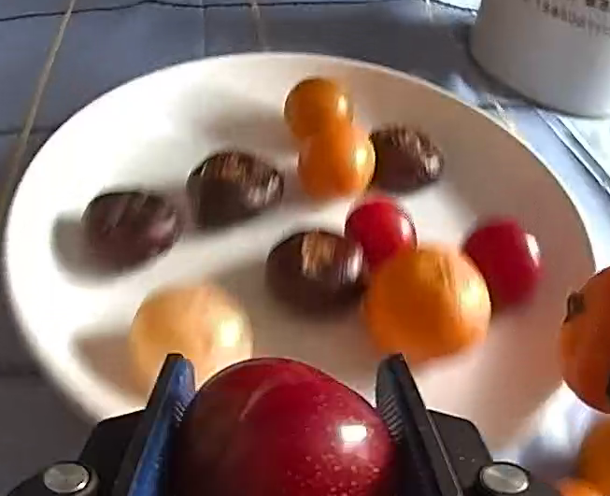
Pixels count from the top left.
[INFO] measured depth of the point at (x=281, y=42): 16.1 in
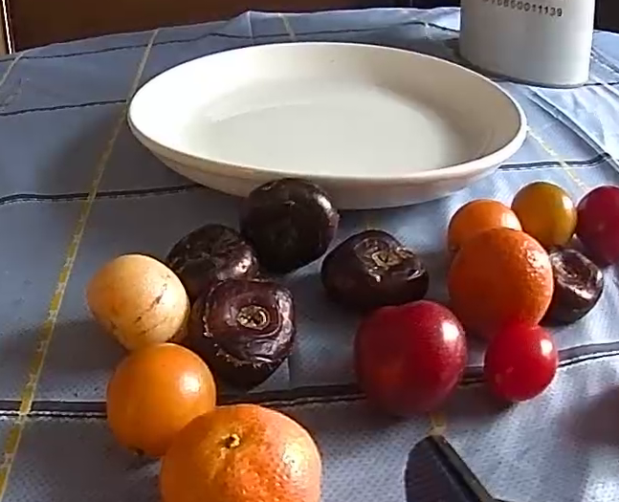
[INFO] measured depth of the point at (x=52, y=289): 10.5 in
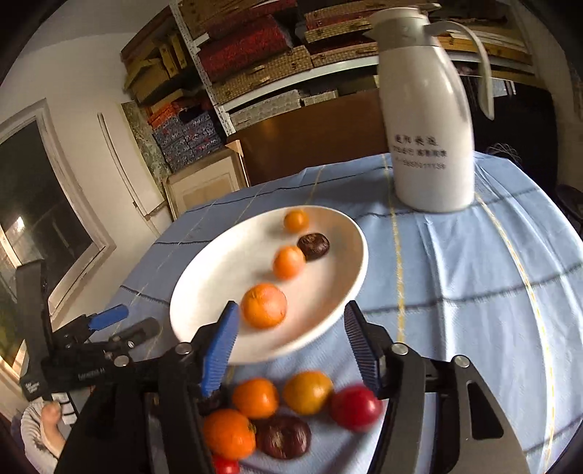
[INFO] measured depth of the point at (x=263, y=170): 45.6 in
